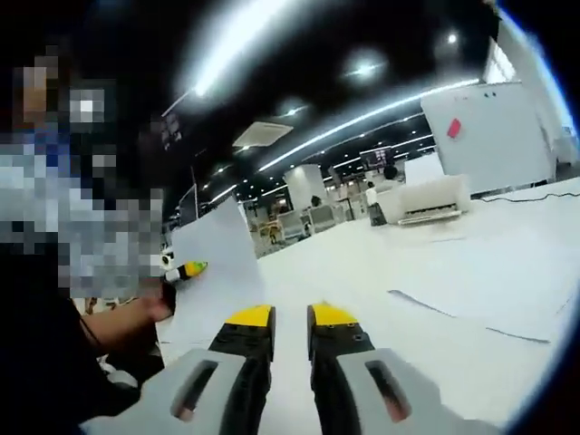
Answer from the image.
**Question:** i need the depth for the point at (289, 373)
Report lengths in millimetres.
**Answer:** Roughly 156 millimetres

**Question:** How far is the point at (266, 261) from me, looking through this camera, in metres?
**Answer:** Roughly 0.748 metres

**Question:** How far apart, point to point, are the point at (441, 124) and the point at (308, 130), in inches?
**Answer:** Roughly 144.8 inches

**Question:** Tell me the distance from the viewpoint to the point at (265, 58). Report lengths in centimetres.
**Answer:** Roughly 173.7 centimetres

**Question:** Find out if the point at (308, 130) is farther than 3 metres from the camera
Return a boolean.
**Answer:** True

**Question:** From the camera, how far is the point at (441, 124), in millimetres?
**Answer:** Roughly 702 millimetres

